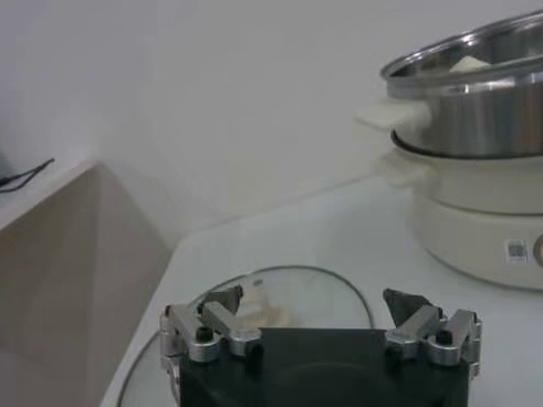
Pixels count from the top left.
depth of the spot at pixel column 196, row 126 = 67.7 cm
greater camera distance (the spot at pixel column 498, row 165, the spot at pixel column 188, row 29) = the spot at pixel column 188, row 29
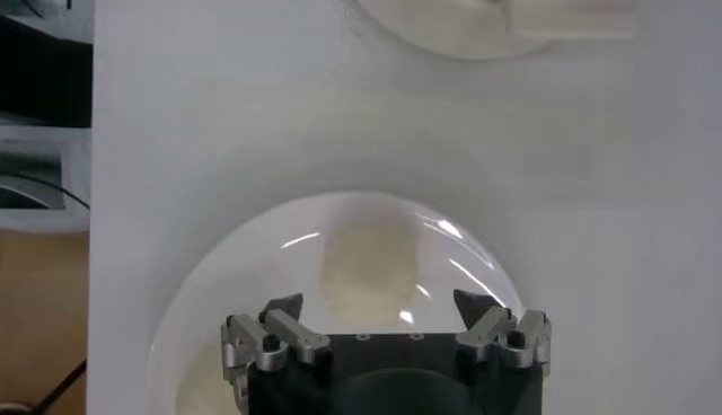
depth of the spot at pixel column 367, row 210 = 30.6 cm
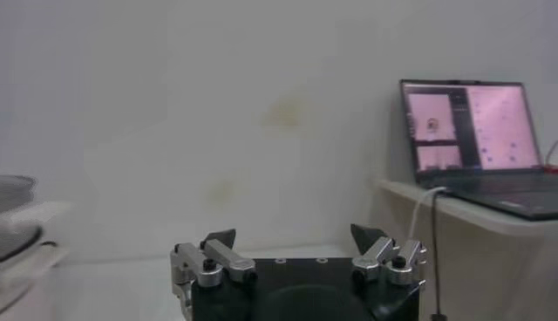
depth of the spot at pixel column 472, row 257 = 75.8 cm
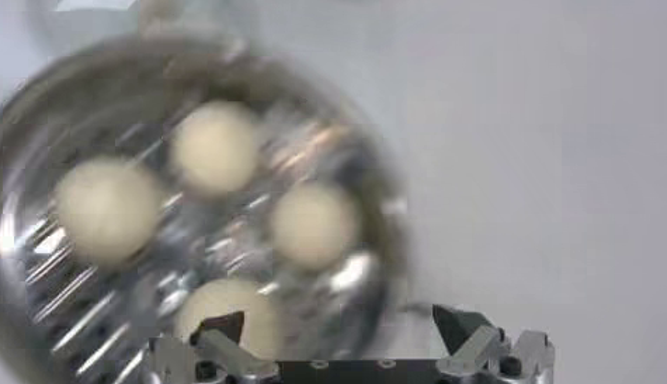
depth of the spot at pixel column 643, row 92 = 46.3 cm
